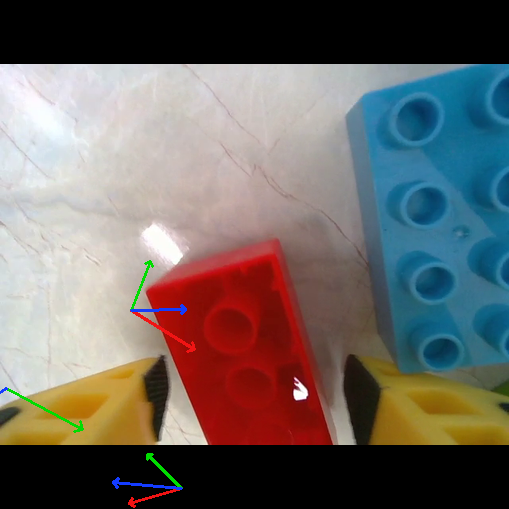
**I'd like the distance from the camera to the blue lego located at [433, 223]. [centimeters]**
approx. 6.3 cm

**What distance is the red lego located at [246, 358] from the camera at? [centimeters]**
approx. 7.5 cm

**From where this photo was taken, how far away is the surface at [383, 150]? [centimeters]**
approx. 6.4 cm

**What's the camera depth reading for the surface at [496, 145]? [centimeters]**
approx. 6.0 cm

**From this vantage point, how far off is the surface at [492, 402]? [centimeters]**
approx. 6.2 cm

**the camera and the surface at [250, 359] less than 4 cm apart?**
no

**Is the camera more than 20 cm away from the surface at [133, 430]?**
no

